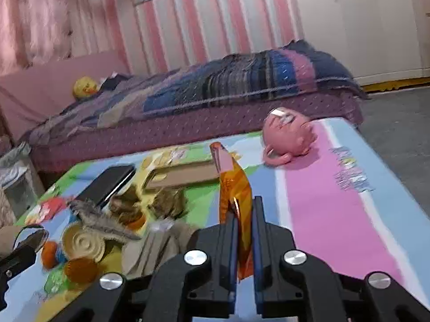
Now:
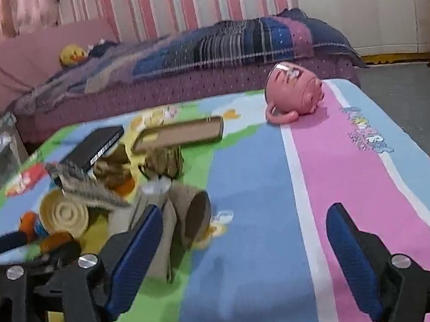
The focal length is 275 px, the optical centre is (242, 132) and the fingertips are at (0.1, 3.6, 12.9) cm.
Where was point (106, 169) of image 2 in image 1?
[120, 207]
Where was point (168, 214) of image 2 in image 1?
[170, 248]
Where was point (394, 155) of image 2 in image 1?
[374, 193]
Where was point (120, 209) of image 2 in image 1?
[131, 242]
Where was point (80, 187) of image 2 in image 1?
[98, 222]
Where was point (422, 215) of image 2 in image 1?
[390, 248]
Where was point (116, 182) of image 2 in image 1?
[129, 218]
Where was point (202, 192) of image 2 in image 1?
[198, 231]
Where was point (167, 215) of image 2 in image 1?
[170, 249]
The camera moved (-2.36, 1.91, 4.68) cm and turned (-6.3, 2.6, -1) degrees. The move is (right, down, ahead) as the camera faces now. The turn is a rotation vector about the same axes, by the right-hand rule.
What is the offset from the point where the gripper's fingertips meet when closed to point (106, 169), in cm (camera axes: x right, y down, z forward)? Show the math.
Same point in image 1: (120, 207)
Lens distortion: too large to triangulate
Depth ~ 31.3 cm
Right of the camera ~ -17.2 cm
Down from the camera ~ 4.7 cm
Offset = (right, down, depth) - fingertips = (-17.2, 4.7, 31.3) - (0.1, 3.6, 12.9) = (-17.3, 1.1, 18.4) cm
If I closed now, would that point be between the fingertips? no
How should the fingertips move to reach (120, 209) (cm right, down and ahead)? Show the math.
Same point in image 1: (131, 242)
Lens distortion: too large to triangulate
Depth ~ 23.9 cm
Right of the camera ~ -11.9 cm
Down from the camera ~ 7.5 cm
Offset = (right, down, depth) - fingertips = (-11.9, 7.5, 23.9) - (0.1, 3.6, 12.9) = (-12.0, 3.9, 11.0) cm
If I closed now, would that point be between the fingertips? no
